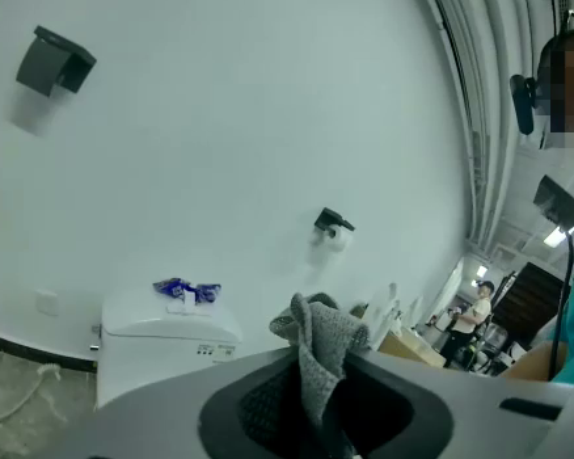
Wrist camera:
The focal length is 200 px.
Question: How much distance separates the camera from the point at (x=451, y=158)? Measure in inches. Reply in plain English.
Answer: The z-distance from the camera to the point at (x=451, y=158) is 56.3 in.

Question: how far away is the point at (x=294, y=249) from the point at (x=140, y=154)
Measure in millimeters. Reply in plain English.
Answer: Straight-line distance, the point at (x=140, y=154) to the point at (x=294, y=249): 679 mm.

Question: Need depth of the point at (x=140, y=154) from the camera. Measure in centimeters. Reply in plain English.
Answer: The point at (x=140, y=154) is at a depth of 49.0 cm.

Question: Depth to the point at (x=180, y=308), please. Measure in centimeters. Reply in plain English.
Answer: Seen from the camera, the point at (x=180, y=308) lies at a depth of 44.3 cm.

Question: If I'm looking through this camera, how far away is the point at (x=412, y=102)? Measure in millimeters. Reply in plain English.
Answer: Measured from the camera, the point at (x=412, y=102) is 922 mm away.

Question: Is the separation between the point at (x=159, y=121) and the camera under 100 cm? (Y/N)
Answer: Y

